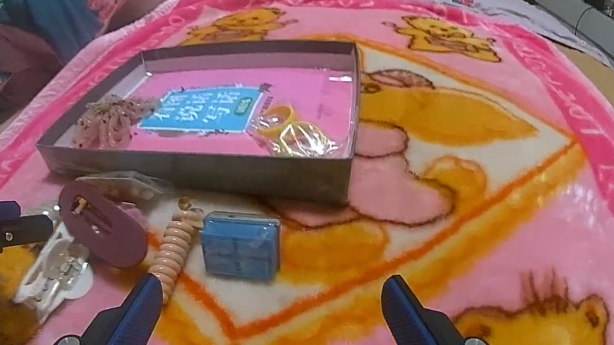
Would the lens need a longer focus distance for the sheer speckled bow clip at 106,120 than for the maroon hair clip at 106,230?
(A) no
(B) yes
B
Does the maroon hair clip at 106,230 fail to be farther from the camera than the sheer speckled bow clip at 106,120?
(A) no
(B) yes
B
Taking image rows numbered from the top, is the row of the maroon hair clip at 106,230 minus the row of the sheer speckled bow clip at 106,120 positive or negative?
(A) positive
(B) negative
A
